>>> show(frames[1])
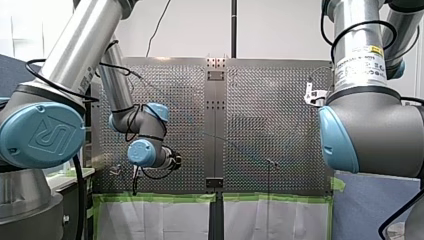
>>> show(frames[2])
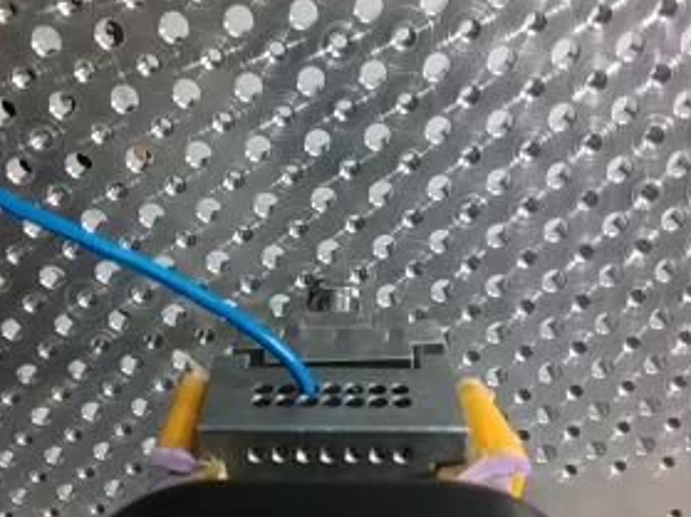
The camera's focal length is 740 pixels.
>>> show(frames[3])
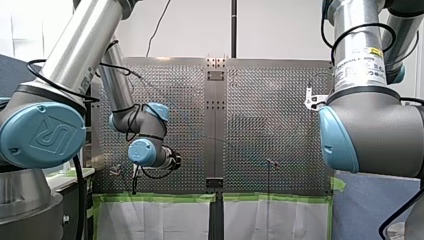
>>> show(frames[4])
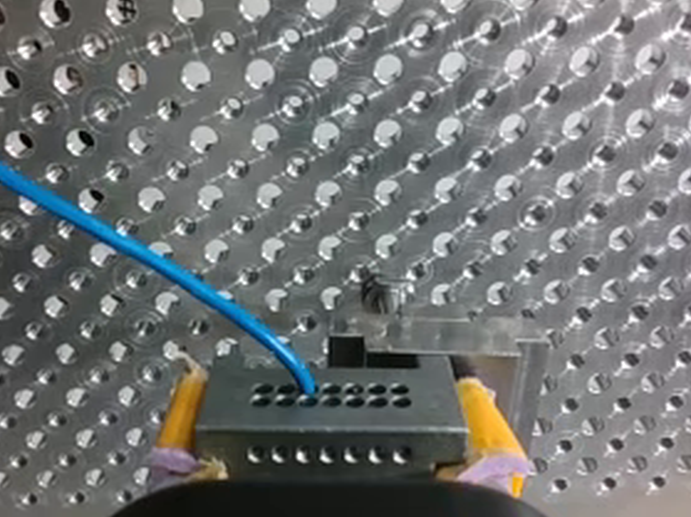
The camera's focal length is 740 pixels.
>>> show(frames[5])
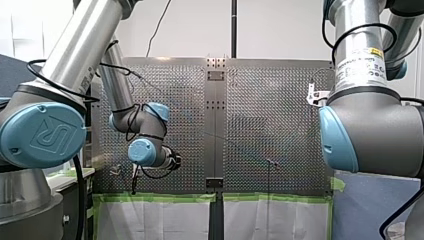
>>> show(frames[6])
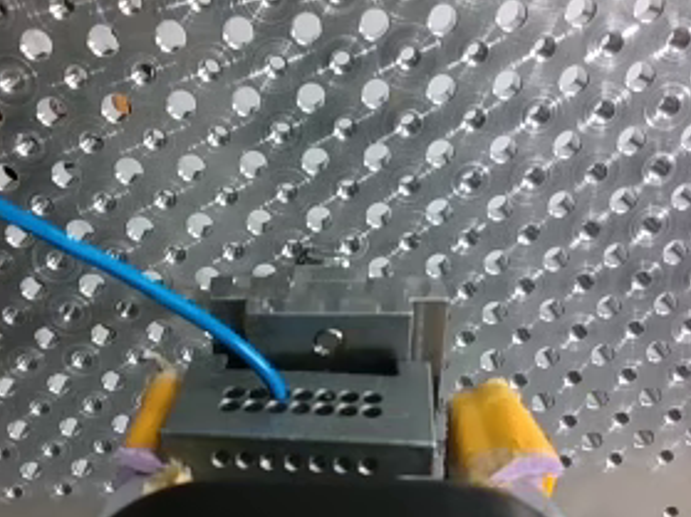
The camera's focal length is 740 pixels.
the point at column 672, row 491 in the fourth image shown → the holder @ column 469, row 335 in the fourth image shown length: 21 centimeters
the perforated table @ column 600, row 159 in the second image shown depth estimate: 25 centimeters
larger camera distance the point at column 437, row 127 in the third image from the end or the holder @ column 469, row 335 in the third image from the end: the point at column 437, row 127 in the third image from the end
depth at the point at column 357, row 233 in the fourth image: 26 centimeters
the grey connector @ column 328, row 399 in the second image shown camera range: 12 centimeters
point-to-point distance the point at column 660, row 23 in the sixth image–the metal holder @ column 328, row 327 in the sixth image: 16 centimeters
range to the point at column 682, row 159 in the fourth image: 25 centimeters
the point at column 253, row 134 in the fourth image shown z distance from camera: 24 centimeters
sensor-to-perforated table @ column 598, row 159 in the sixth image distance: 24 centimeters
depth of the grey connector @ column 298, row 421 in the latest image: 11 centimeters
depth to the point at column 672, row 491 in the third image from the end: 31 centimeters
